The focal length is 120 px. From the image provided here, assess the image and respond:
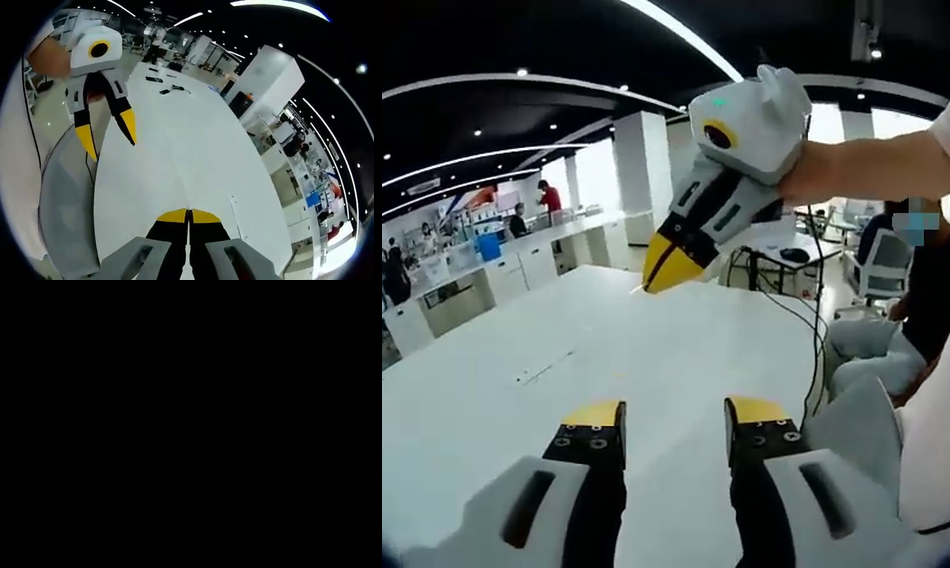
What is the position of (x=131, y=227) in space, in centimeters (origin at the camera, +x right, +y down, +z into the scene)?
(-17.3, 24.1, 29.6)

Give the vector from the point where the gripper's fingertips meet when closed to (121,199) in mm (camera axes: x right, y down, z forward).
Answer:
(-228, 106, 209)

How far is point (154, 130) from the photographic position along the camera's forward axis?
0.595 m

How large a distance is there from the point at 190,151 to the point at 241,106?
8.040ft

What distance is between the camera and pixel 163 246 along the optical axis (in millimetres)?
52

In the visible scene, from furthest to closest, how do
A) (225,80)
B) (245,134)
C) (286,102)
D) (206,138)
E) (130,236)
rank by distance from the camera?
(225,80) > (286,102) > (245,134) > (206,138) > (130,236)

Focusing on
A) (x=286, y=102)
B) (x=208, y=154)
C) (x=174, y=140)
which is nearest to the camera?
(x=174, y=140)

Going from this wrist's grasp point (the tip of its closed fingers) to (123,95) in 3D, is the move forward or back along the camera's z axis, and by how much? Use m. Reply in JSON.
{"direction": "forward", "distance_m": 0.022}

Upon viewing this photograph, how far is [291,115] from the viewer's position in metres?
3.972

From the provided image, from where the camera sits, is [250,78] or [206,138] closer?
[206,138]

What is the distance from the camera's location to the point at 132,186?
0.383m

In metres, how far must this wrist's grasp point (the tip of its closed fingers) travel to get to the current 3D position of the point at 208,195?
0.416

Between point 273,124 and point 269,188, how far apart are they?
7.270 ft

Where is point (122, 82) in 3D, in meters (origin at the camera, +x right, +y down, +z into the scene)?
(-0.097, -0.101, 0.147)

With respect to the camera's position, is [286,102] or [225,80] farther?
[225,80]

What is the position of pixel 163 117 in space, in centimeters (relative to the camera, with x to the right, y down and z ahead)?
(-14.5, -18.1, 68.6)

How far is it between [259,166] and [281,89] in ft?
8.640

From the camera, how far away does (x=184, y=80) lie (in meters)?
1.326

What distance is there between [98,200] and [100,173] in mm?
95

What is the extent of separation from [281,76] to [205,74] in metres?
4.452

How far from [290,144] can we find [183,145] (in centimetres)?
264.9

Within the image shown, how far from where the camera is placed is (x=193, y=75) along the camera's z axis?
4716 millimetres

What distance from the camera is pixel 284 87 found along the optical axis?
2.051m

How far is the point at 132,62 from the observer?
10.793 feet

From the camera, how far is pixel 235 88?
2.953 m

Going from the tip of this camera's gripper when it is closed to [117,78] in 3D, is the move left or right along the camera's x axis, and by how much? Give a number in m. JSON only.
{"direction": "left", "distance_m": 0.115}

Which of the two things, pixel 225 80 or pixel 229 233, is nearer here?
pixel 229 233
